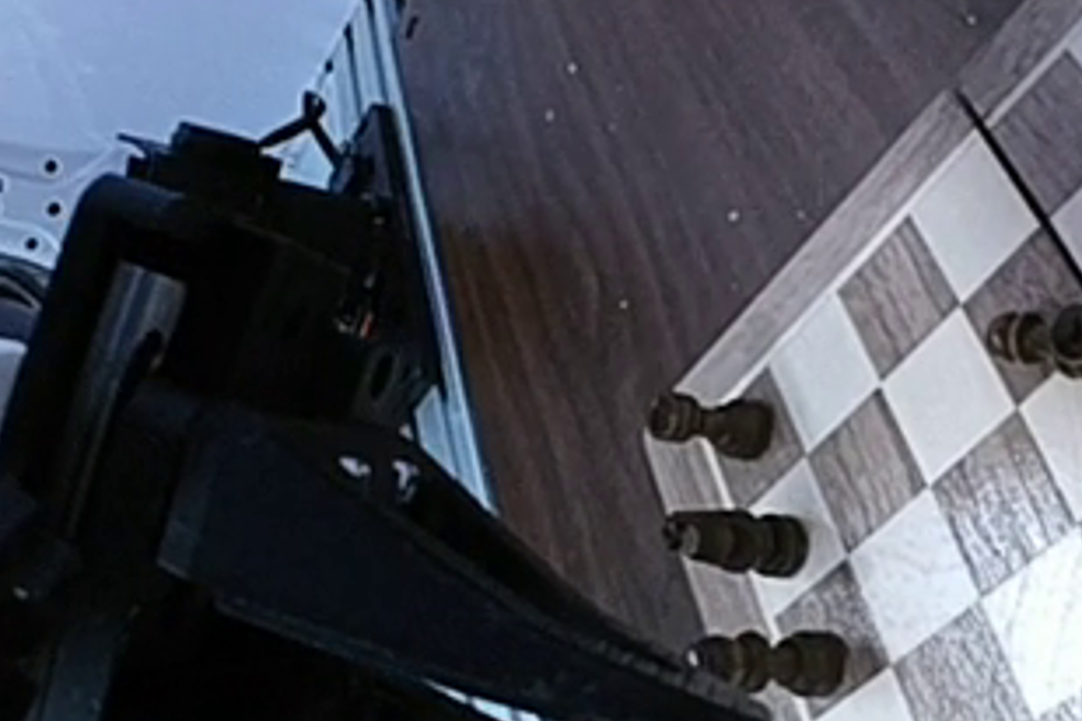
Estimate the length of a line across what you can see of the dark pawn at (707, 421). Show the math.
True size: about 3.3 cm
Edge pixels: (654, 409), (773, 436)
Size in the image = sqrt((773 - 654)^2 + (436 - 409)^2) = 122 px
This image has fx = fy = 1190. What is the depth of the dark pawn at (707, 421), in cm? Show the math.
Depth = focal length * true size / size in the image = 1190 * 3.3 / 122 = 32.2 cm
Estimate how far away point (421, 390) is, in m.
0.546
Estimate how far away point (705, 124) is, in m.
0.407
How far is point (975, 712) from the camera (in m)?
0.247
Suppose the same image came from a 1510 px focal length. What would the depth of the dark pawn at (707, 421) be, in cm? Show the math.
Depth = focal length * true size / size in the image = 1510 * 3.3 / 122 = 40.8 cm
